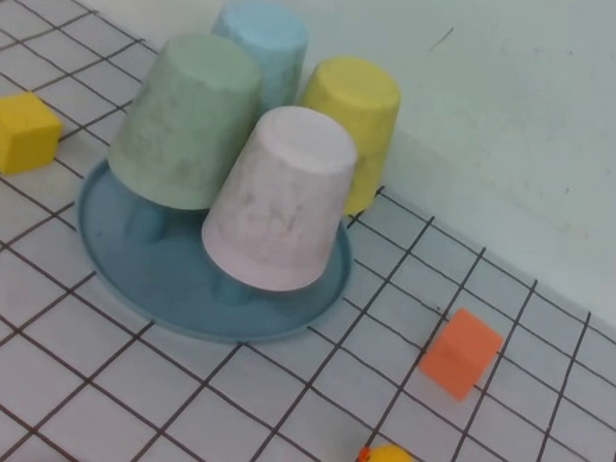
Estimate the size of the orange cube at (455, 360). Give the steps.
Real size ≈ 4.2 cm
Edges: (437, 384), (483, 324)
Size in pixels = √((483 − 437)² + (384 − 324)²) = 76 px
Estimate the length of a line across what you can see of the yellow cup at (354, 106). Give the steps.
Real size ≈ 7.0 cm
Edges: (334, 57), (381, 171)
Size in pixels = √((381 − 334)² + (171 − 57)²) = 123 px
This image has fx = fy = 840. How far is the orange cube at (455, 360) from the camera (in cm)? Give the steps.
Depth = focal length × real size ÷ size in pixels = 840 × 4.2 ÷ 76 = 46.4 cm
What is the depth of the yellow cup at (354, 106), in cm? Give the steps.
Depth = focal length × real size ÷ size in pixels = 840 × 7.0 ÷ 123 = 47.8 cm
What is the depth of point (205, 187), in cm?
42.6
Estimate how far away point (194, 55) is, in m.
0.405
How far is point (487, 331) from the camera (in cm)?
48.2
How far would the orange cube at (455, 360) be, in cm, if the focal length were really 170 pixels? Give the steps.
Depth = focal length × real size ÷ size in pixels = 170 × 4.2 ÷ 76 = 9.4 cm
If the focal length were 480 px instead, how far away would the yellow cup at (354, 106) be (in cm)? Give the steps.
Depth = focal length × real size ÷ size in pixels = 480 × 7.0 ÷ 123 = 27.3 cm
